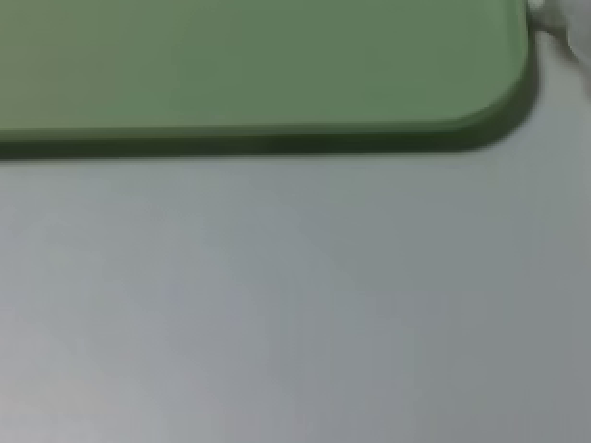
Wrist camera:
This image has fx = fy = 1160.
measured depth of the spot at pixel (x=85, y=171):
39.8 cm
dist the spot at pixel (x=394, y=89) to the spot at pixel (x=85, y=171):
10.9 cm
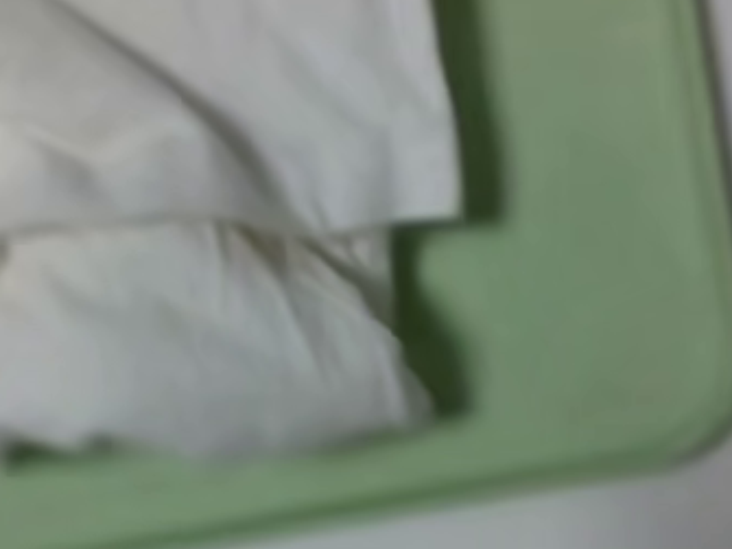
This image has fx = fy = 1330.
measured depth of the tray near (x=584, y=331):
34.4 cm
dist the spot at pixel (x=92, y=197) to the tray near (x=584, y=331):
12.9 cm
